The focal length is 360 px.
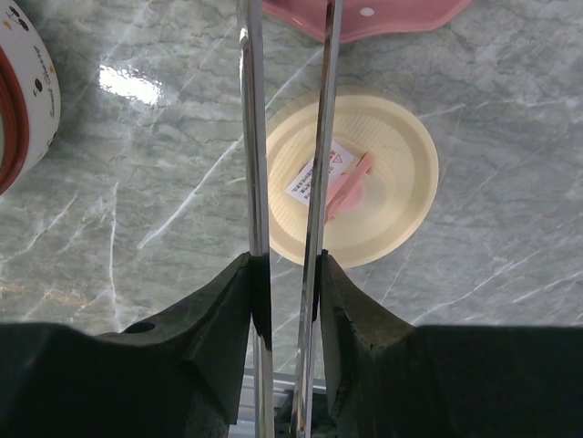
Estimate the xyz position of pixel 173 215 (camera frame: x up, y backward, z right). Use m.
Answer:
(0.001, -0.229, -0.080)

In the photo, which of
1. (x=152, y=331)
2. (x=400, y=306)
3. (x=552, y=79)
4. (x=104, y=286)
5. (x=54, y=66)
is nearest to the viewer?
(x=152, y=331)

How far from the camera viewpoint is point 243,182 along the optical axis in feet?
0.732

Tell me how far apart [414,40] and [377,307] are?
16.1 cm

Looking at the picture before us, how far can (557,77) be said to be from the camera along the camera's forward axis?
0.213 m

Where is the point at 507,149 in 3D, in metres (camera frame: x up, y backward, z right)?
(0.045, -0.234, 0.138)

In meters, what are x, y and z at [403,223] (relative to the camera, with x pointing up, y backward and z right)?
(-0.004, -0.235, 0.069)

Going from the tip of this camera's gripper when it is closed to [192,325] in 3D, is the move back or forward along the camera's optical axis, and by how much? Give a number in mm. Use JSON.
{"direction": "back", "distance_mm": 73}

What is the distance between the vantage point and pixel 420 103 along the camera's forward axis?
0.691 ft

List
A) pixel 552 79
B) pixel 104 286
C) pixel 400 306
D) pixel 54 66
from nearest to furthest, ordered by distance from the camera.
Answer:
pixel 54 66 < pixel 552 79 < pixel 104 286 < pixel 400 306

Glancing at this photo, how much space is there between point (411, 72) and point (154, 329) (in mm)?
189

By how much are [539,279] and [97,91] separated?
0.355 m

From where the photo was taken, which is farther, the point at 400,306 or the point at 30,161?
the point at 400,306

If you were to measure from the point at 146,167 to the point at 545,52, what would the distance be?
0.241 meters

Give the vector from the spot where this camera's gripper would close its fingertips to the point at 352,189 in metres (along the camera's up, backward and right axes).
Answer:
(0.035, -0.060, 0.037)

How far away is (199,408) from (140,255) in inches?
7.77

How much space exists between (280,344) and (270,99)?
20.4 centimetres

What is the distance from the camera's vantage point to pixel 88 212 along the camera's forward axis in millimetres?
221

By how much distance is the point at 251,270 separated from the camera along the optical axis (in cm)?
12.6

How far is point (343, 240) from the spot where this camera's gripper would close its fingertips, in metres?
0.097

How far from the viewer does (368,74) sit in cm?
19.8

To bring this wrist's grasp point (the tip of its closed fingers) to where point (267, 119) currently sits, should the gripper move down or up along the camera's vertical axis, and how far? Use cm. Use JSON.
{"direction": "up", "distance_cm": 7.4}

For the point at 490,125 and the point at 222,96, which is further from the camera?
the point at 490,125

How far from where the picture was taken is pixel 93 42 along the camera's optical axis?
174 mm

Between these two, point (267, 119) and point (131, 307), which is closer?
point (267, 119)

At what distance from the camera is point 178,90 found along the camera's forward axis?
19.1cm

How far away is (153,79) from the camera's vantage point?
186mm
